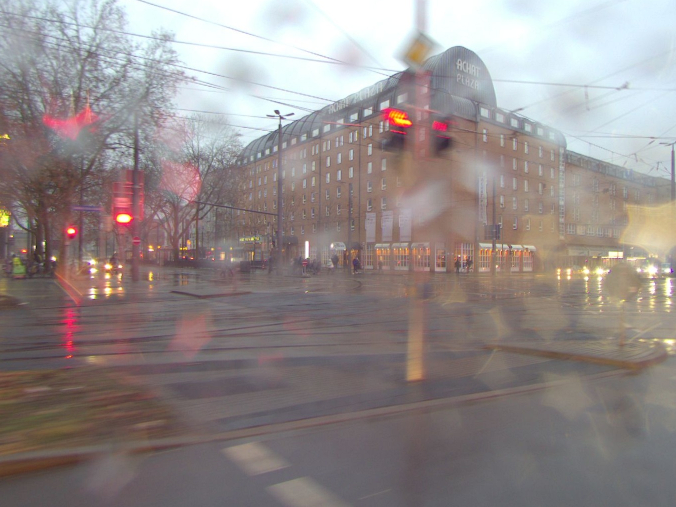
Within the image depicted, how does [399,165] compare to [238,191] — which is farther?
[238,191]

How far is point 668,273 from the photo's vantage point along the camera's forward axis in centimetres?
4780

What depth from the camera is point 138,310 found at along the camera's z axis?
112ft

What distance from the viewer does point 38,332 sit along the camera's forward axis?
948cm

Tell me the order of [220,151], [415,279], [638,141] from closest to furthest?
[415,279]
[638,141]
[220,151]

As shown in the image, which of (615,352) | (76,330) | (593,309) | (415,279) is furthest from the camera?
(593,309)

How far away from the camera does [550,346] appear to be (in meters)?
8.07

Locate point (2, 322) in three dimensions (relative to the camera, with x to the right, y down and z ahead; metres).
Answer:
(-7.31, 1.45, 10.26)

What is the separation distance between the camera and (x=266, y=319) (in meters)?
12.2

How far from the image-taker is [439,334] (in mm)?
10464

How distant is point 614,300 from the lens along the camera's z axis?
887 cm

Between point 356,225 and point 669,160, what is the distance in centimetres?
5610

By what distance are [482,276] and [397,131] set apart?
58950mm

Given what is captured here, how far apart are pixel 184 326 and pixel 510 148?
70364mm

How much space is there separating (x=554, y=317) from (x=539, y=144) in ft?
238

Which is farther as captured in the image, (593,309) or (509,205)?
(509,205)

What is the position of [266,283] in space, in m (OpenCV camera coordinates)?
(-5.94, 2.39, 40.43)

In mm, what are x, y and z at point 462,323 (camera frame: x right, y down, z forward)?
(2960, 1600, 12077)

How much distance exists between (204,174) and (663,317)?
6091 centimetres

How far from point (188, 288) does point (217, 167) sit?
151 feet

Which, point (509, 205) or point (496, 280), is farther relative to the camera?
point (509, 205)

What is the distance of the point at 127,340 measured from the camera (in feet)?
110

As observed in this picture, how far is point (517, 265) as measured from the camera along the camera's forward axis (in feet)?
244
